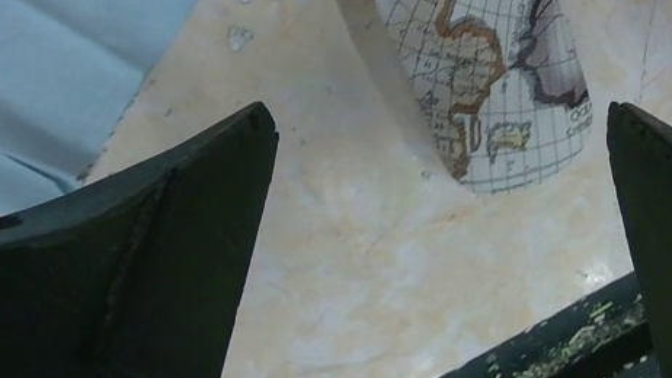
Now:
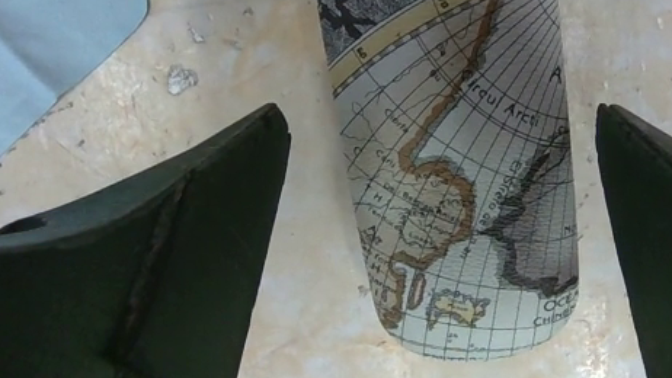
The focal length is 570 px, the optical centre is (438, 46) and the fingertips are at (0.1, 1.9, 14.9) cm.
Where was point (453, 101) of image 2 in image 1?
out of view
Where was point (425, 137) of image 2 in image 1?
[451, 4]
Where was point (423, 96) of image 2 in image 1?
out of view
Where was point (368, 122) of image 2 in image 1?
[406, 7]
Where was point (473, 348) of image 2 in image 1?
[528, 169]
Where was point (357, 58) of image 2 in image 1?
out of view
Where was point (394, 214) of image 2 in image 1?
[443, 74]
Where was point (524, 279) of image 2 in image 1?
[551, 97]
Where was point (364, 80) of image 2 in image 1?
out of view
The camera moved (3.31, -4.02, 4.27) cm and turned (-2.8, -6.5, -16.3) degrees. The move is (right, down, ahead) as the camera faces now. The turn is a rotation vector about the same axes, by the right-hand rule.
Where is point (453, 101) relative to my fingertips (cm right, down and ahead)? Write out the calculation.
In image 1: out of view, so can't triangulate
Depth ≈ 13.8 cm
Right of the camera = (x − centre x) × depth / focal length = (453 − 438) × 13.8 / 570 = 0.4 cm
Down from the camera = (y − centre y) × depth / focal length = (101 − 46) × 13.8 / 570 = 1.3 cm
Offset = (right, down, depth) − fingertips = (0.4, 1.3, 13.8) − (0.1, 1.9, 14.9) = (0.3, -0.6, -1.1) cm
Is that point where the fingertips would close? maybe
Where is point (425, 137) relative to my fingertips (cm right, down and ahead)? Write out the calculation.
In image 1: (451, 4)
Lens distortion: small
Without the rotation = (451, 4) rotated by (2.8, 6.5, 16.3) degrees = (531, -10)
Disparity in y = -10 − 137 = -147 px
Pixels from centre = -10 − 46 = -56 px
Depth = (focal length × move down − pixels from centre × move ahead) / disparity = (570 × (-4.02) − (-56) × 4.27) / (-147) = (-2291.4 − (-239.12)) / (-147) = -2052.28 / (-147) = 14.0 cm
Right of the camera = (x − centre x) × depth / focal length = (425 − 438) × 14.0 / 570 = -0.3 cm
Down from the camera = (y − centre y) × depth / focal length = (137 − 46) × 14.0 / 570 = 2.2 cm
Offset = (right, down, depth) − fingertips = (-0.3, 2.2, 14.0) − (0.1, 1.9, 14.9) = (-0.4, 0.3, -0.9) cm
Is that point where the fingertips would close? yes
